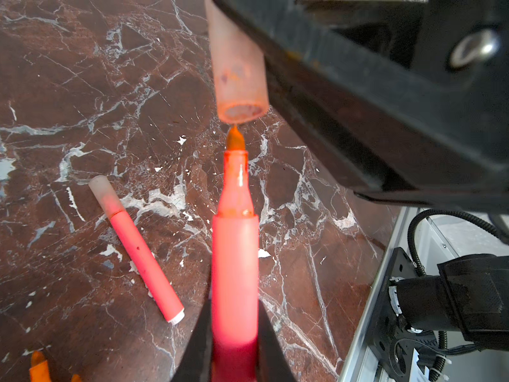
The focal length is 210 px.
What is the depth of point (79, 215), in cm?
18.0
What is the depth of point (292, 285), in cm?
25.6
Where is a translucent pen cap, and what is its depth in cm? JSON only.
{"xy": [99, 185], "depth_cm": 18.7}
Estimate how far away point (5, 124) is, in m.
0.18
